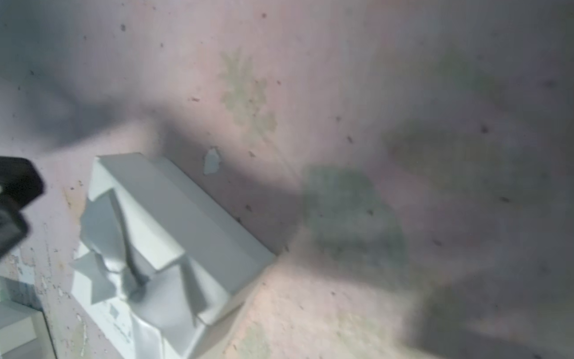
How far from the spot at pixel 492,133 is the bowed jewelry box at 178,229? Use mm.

~100 millimeters

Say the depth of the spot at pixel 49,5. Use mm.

~170 millimeters

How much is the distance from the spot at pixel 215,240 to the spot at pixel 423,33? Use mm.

~90 millimeters

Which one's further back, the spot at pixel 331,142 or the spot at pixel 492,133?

the spot at pixel 331,142

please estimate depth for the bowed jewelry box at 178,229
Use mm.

~103 millimeters

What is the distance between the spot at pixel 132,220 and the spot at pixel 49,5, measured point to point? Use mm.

~140 millimeters

